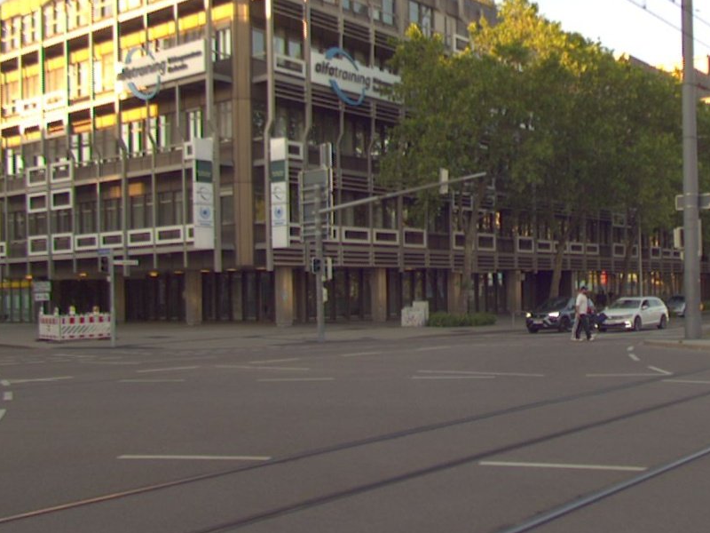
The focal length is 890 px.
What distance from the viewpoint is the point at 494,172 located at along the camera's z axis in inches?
2010

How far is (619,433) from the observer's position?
9.21 meters

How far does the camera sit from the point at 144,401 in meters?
14.1

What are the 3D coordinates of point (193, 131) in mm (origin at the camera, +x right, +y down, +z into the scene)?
(-8573, -7072, 49108)

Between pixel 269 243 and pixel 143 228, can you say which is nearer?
pixel 269 243

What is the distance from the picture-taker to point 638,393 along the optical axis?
42.4 ft

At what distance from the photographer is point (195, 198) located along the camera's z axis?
140 ft

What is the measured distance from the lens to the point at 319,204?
3554 cm

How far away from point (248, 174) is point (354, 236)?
316 inches

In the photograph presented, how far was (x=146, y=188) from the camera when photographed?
49288 mm

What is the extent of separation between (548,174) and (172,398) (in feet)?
122

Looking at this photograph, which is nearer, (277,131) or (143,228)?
(277,131)

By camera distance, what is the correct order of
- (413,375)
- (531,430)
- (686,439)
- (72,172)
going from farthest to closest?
(72,172)
(413,375)
(531,430)
(686,439)

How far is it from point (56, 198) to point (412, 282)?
22.3 meters

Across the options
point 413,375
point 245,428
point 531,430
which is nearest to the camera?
point 531,430

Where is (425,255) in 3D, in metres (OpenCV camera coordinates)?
(4.32, -0.63, 52.99)

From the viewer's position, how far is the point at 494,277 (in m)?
66.0

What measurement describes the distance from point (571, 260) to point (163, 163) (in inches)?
1280

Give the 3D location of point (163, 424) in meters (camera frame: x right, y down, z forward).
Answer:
(-2.34, 1.90, 11.30)

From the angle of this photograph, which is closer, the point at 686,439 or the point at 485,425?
the point at 686,439

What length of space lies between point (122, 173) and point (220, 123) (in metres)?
6.84

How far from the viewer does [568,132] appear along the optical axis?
4740 centimetres

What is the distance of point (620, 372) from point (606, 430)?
7463mm
